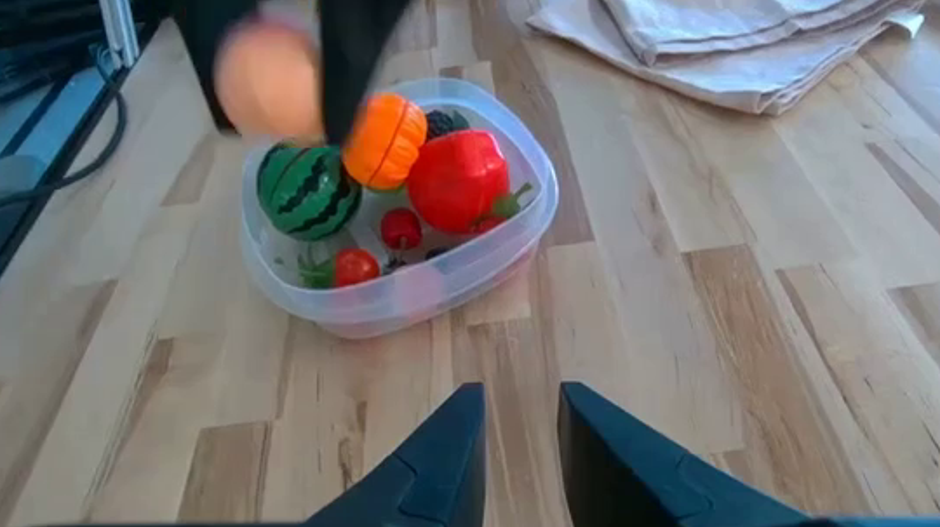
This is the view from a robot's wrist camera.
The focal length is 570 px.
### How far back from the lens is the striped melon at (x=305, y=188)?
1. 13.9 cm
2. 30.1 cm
2. 30.1 cm

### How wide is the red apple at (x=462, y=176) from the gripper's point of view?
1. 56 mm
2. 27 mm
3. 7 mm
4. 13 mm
1. 56 mm

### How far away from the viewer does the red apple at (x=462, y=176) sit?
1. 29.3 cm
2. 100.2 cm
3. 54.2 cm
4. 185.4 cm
1. 29.3 cm

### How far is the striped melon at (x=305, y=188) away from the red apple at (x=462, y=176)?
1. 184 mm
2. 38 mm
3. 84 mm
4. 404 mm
3. 84 mm

